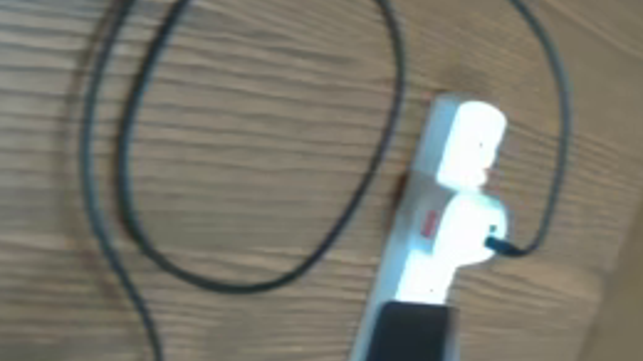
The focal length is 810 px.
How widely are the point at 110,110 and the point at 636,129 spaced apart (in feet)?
1.87

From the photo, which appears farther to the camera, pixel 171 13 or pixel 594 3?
pixel 594 3

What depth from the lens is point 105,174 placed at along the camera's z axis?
1.271 feet

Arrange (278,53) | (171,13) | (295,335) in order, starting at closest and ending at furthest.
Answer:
(171,13), (278,53), (295,335)

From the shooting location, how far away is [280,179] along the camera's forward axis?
1.532 ft

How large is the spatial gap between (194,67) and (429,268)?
9.21 inches

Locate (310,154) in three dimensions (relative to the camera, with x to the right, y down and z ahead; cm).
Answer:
(-0.6, -1.5, 47.6)

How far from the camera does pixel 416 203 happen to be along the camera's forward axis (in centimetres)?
53.6

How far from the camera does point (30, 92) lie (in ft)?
1.15

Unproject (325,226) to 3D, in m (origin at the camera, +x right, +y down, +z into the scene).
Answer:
(0.003, 0.029, 0.505)

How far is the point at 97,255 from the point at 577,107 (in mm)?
439

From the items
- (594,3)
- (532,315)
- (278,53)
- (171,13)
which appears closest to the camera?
(171,13)

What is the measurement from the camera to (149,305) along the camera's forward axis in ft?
1.42

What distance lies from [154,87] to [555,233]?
1.496 feet

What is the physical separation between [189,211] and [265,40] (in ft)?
0.32

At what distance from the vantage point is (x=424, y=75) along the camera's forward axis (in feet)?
1.72

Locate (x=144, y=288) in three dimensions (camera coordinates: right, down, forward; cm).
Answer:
(-9.1, 5.7, 42.6)

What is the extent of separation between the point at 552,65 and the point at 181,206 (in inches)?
13.30

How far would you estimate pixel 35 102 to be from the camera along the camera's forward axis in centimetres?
35.3

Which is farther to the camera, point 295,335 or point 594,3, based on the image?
point 594,3

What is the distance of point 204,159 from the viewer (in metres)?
0.42

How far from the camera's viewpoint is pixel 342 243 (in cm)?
52.2
